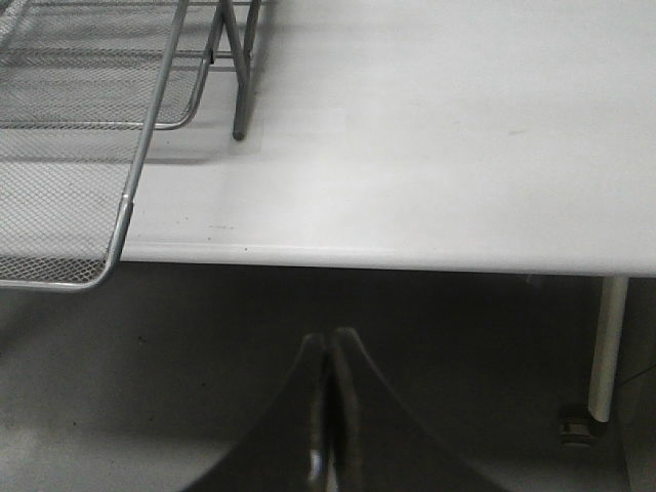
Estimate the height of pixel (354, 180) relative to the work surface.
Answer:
about 0.000 m
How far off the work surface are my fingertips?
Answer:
about 0.232 m
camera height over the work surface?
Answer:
about 0.349 m
